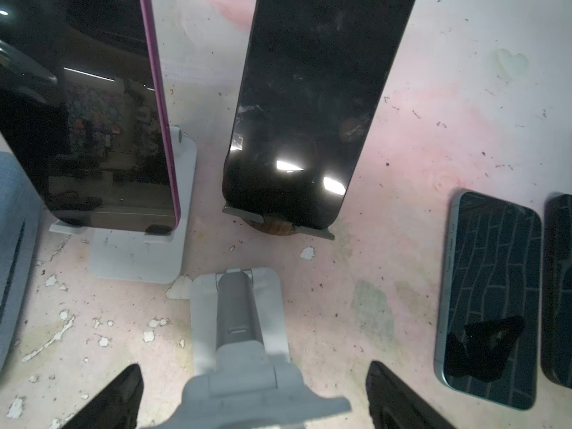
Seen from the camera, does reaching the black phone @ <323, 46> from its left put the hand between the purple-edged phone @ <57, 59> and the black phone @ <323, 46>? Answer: yes
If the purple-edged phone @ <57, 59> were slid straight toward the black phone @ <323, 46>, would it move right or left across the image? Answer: right
